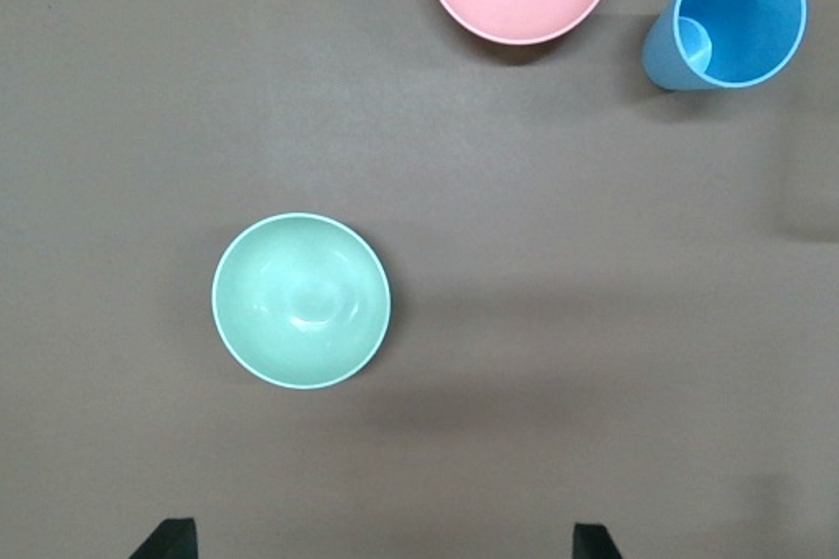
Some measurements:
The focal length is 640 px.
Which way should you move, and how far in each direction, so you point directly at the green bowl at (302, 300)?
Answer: 9.4 cm to the left / 2.0 cm up
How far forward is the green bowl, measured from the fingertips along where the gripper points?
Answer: 37.2 cm
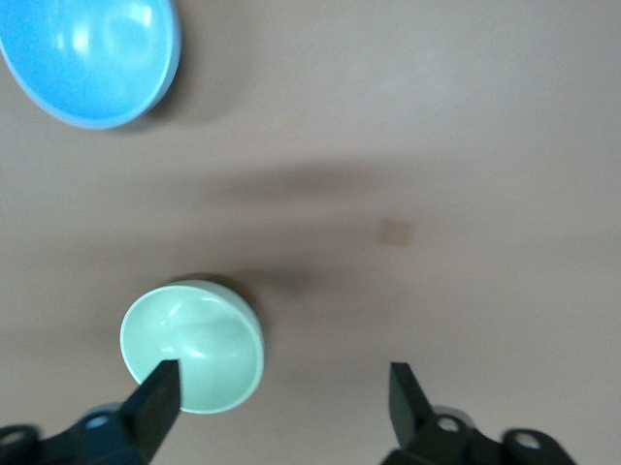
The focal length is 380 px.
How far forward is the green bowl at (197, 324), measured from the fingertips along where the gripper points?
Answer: 19.8 cm
